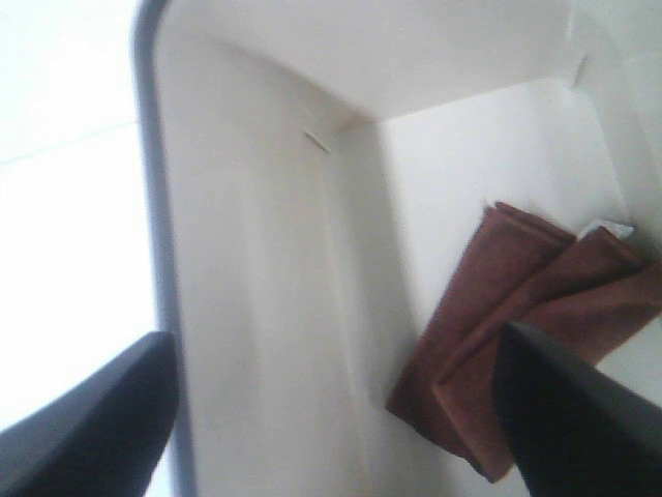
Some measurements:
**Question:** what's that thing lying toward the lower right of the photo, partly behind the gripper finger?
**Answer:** it's a folded piece of cloth.

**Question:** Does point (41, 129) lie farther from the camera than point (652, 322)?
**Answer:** yep

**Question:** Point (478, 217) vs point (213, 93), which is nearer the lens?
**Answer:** point (213, 93)

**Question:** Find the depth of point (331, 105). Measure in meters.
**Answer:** 0.389

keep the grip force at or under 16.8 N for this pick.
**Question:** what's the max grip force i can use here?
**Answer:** 16.8 N

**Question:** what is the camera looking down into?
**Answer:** it's looking into a whitish bin or tub with raised sides.

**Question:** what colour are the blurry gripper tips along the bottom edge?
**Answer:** they look black.

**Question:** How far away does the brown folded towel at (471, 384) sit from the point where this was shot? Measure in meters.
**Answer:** 0.356

